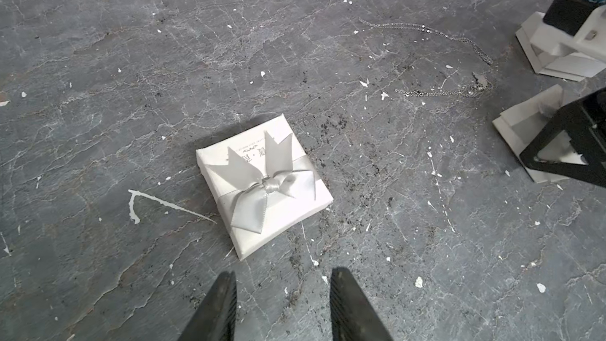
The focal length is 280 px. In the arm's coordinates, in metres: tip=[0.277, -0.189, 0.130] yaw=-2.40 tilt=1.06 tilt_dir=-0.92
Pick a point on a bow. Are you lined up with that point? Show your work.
Bow: at (263, 185)
Going straight down, the gripper lands at: (254, 307)
Gap right in the picture ≈ -0.002 m
Gap up in the picture ≈ 0.064 m
Picture right, in the arm's axes = (cos(yaw), sin(yaw)) = (cos(-2.40), sin(-2.40)) = (-0.737, -0.675)
Picture up, in the arm's axes = (-sin(yaw), cos(yaw)) = (0.675, -0.737)
Move = gap right * picture right + gap up * picture up = -0.002 * (-0.737, -0.675) + 0.064 * (0.675, -0.737) = (0.045, -0.046) m
Target = tip + move = (0.277, -0.189) + (0.045, -0.046) = (0.322, -0.235) m
Length of the move = sqrt(0.045^2 + (-0.046)^2) = 0.064 m
Lined up (within 0.02 m)? 0.064 >= 0.02, so no
